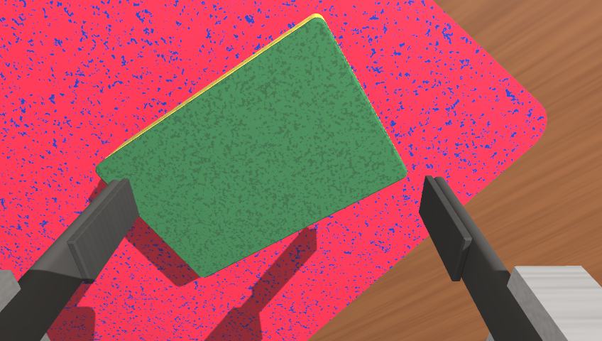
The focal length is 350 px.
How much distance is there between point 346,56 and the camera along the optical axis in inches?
5.91

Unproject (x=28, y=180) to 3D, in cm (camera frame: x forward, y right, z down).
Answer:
(18.1, -14.0, 0.5)

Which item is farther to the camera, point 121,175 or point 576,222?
point 576,222

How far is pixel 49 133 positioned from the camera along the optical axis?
16.9cm

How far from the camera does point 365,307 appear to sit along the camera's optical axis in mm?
220

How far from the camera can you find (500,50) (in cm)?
14.9

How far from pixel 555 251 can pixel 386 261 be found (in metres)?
0.094

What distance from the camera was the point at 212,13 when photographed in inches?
5.65

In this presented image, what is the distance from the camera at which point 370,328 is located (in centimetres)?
22.9

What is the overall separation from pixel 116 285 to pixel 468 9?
0.772 feet

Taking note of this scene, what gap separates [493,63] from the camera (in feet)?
0.494

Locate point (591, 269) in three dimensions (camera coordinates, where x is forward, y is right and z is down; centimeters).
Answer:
(20.3, 16.8, 5.7)

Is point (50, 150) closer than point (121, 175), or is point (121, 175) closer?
point (121, 175)

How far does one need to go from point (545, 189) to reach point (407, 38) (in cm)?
10.8

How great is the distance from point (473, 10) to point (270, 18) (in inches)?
3.24

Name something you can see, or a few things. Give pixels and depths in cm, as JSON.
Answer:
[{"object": "sponge", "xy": [258, 153], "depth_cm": 14.1}]

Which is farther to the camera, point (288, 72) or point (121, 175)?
point (121, 175)

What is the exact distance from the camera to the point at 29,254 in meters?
0.204
